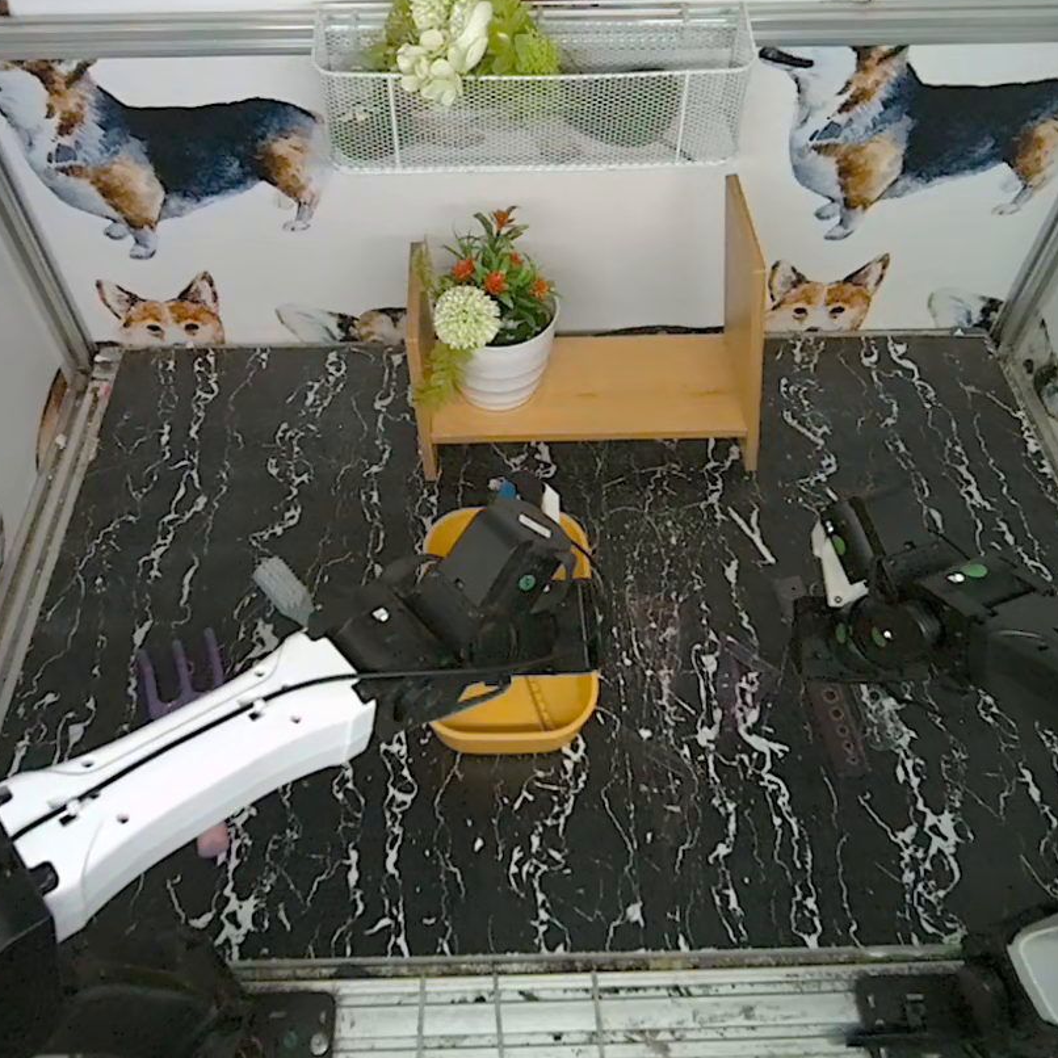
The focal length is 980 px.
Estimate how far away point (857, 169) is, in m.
1.106
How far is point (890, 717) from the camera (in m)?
0.927
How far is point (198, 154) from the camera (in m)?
1.067
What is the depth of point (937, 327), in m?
1.285
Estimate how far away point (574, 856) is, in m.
0.849
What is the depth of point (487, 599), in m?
0.587
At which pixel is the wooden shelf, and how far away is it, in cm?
(596, 389), 109.1 cm
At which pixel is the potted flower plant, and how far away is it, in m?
(492, 313), 0.949 m
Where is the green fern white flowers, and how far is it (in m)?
(450, 25), 0.807 m
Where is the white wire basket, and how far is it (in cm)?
(411, 84), 84.4 cm
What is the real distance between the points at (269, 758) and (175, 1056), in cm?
28.7
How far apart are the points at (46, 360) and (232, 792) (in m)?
0.898
